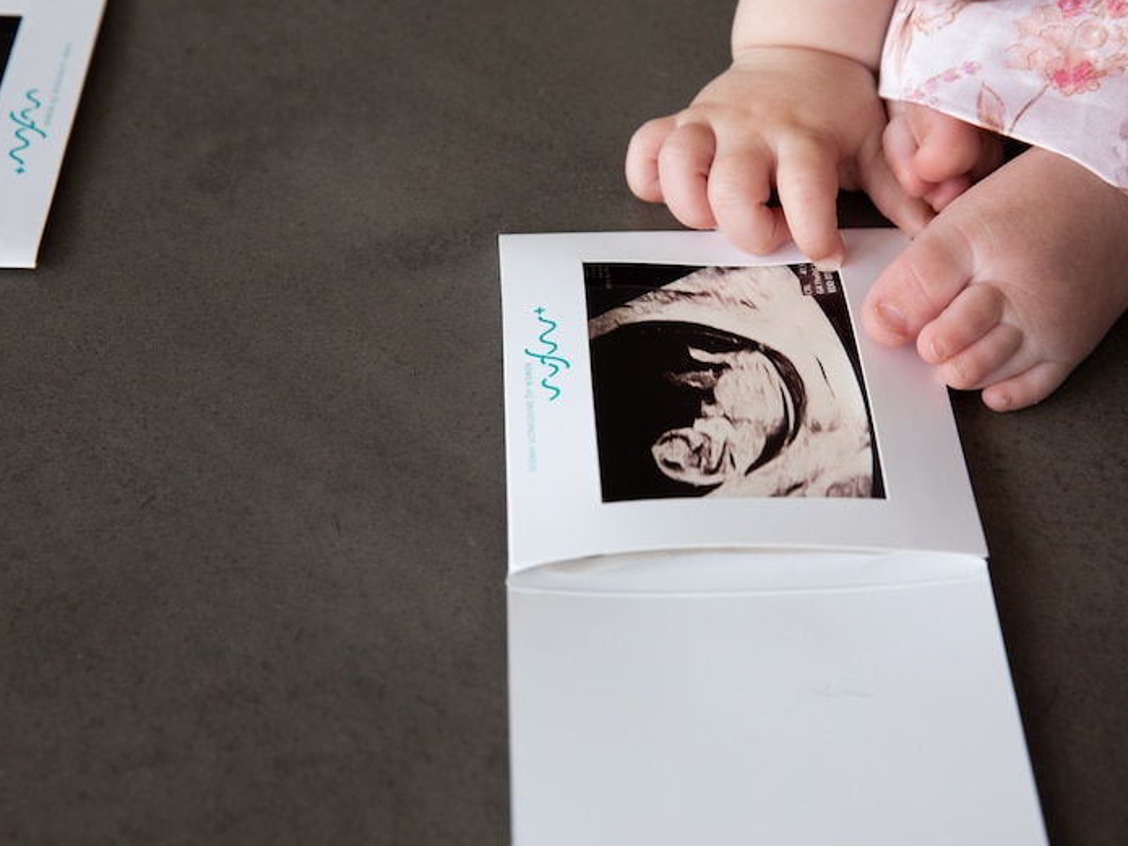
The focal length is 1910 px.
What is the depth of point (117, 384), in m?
0.562
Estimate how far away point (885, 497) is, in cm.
53.7
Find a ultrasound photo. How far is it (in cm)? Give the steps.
Pixel: (727, 384)
Edge pixels: (591, 335), (873, 435)
Size in the image = √((873 − 591)² + (435 − 335)²) = 299 px
True size ≈ 8.8 cm
Distance = focal length × true size / size in the image = 1910 × 8.8 / 299 = 56.2 cm
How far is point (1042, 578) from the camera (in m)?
0.540
